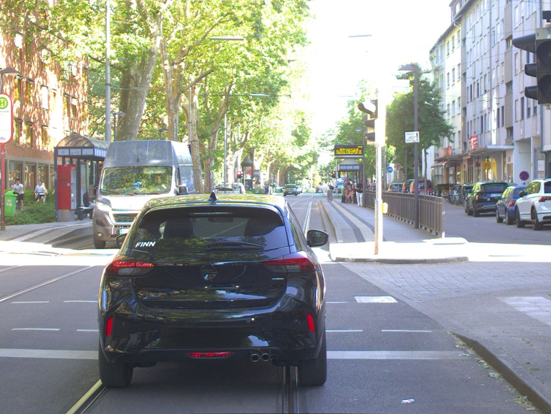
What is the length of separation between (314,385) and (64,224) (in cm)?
2717

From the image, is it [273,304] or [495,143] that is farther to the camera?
[495,143]

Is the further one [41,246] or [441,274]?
[41,246]

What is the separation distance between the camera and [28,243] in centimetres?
2822

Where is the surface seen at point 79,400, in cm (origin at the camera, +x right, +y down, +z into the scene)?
(-141, 138, 850)

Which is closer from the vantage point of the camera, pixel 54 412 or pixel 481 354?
pixel 54 412

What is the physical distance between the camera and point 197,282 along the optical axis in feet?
26.6

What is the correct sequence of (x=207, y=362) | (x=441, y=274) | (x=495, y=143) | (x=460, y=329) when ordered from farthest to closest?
1. (x=495, y=143)
2. (x=441, y=274)
3. (x=460, y=329)
4. (x=207, y=362)

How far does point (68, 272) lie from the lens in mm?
20399

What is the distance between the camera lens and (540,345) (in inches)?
389

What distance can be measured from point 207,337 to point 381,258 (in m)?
14.4

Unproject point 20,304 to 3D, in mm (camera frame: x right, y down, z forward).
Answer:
(-3257, 1235, 15075)

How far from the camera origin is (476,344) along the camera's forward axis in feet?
36.3

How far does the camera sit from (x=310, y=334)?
8195mm

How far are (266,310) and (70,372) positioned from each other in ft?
7.95

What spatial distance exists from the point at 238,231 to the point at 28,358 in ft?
9.70

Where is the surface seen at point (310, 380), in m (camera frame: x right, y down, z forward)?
(0.25, 1.22, 8.37)

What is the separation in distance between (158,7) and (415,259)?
36.1m

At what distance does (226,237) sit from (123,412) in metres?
1.38

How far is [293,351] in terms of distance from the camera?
26.8 ft

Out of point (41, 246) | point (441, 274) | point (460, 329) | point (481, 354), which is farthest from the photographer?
point (41, 246)

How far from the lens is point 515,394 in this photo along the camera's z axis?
866 centimetres

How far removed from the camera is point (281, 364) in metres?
8.41
